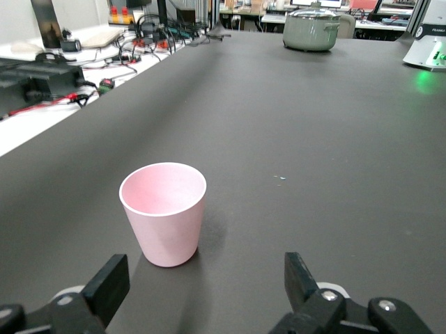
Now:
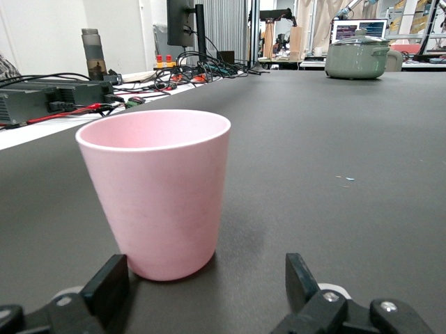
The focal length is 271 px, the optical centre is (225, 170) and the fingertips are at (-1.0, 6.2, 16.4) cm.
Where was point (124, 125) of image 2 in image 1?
[141, 182]
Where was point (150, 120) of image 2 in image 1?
[155, 176]
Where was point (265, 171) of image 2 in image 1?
[227, 172]
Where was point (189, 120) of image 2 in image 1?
[179, 177]
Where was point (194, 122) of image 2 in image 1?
[183, 179]
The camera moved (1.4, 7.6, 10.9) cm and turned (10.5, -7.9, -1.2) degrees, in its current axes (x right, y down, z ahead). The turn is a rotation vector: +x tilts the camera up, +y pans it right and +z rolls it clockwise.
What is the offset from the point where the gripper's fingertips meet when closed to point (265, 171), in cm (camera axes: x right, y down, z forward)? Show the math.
Same point in image 1: (227, 172)
Lens distortion: small
Without the rotation = (227, 172) rotated by (-10.5, 7.9, 1.2) degrees = (265, 223)
Shift in y = 223 - 171 = 52 px
Pixels from centre = 223 - 170 = 53 px
Depth = (focal length * move down - pixels from centre * move ahead) / shift = (271 * 7.6 - 53 * 10.9) / 52 = (2059.6 - 577.7) / 52 = 1481.9 / 52 = 28.5 cm
Right of the camera = (x - centre x) * depth / focal length = (265 - 225) * 28.5 / 271 = 4.2 cm
Down from the camera = (y - centre y) * depth / focal length = (171 - 170) * 28.5 / 271 = 0.1 cm
From the fingertips = (right, down, depth) - fingertips = (4.2, 0.1, 28.5) - (-1.0, 6.2, 16.4) = (5.2, -6.1, 12.1) cm
Would closing now pinch that exact spot? no
